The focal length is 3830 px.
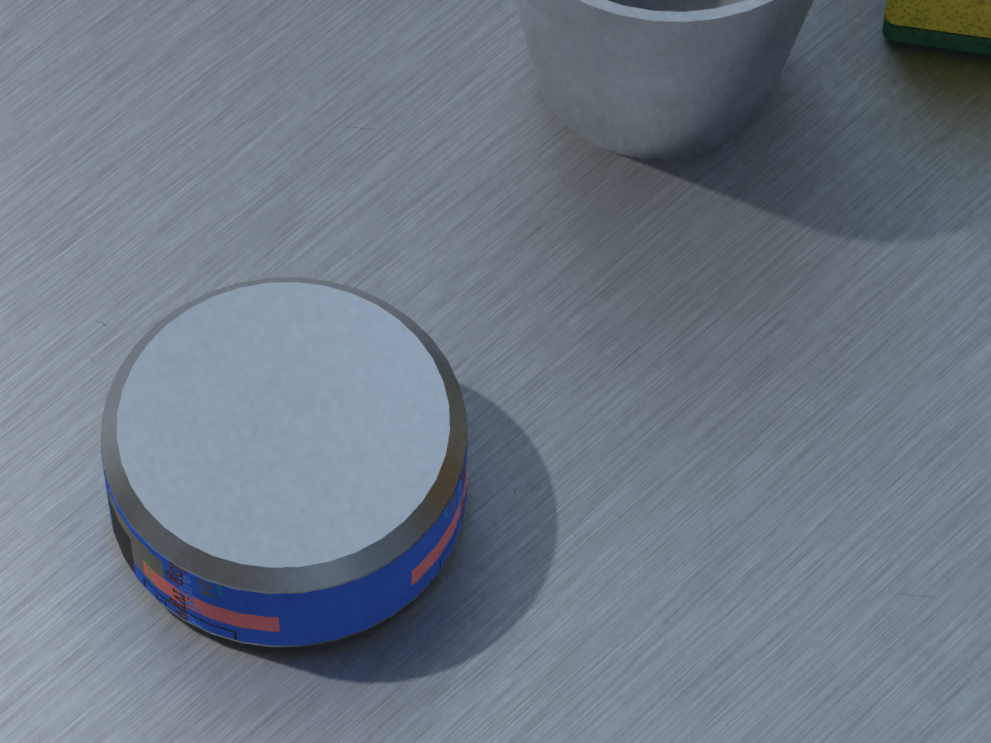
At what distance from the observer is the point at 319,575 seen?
865mm

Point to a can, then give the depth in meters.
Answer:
(285,461), 0.878 meters

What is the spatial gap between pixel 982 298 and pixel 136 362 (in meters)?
0.211

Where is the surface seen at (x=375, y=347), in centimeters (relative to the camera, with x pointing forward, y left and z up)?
(89.4, 2.8, 0.5)

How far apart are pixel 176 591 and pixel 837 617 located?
0.155m

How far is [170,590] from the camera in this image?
2.895ft

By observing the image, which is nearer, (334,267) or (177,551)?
(177,551)

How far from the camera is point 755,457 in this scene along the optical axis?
0.921 m

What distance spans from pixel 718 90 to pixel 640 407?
8.0 cm

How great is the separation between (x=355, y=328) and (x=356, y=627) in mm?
70

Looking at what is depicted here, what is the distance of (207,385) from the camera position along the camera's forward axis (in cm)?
88.8

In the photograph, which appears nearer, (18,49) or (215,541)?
(215,541)

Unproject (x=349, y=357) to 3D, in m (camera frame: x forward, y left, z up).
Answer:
(0.893, 0.034, 0.003)

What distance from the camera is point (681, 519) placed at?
0.911 metres

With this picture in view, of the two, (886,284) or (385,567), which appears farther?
(886,284)

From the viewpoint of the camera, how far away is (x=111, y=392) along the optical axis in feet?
2.922

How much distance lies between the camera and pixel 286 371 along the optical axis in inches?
35.06

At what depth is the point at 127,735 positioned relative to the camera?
2.886 feet
